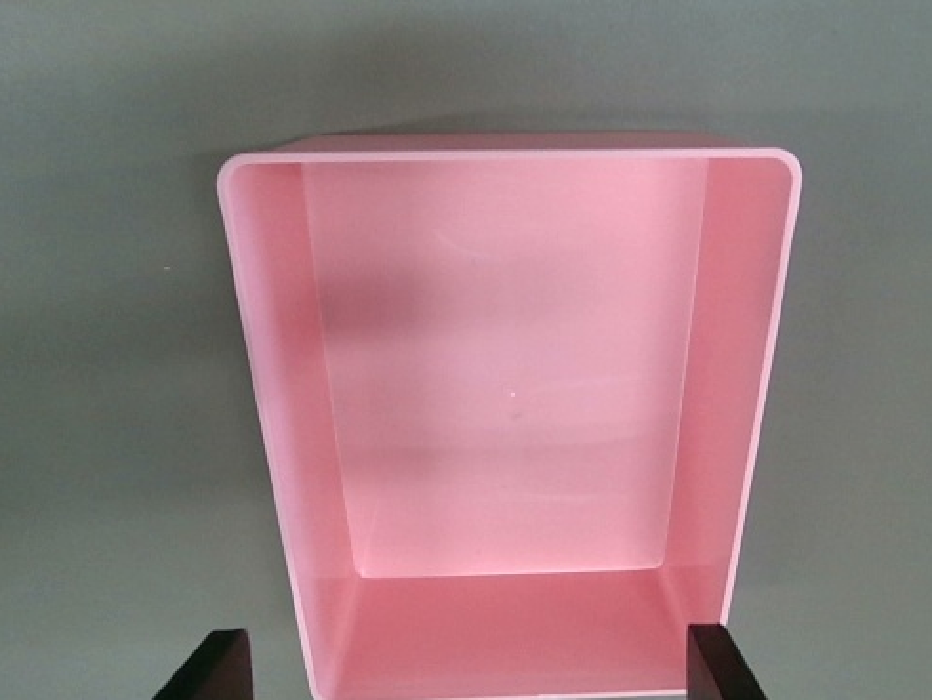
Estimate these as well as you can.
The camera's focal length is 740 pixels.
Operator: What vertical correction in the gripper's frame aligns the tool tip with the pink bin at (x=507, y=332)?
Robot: up: 4.9cm
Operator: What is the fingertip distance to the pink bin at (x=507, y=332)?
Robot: 28.7cm
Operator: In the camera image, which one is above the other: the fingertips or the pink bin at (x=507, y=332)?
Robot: the pink bin at (x=507, y=332)
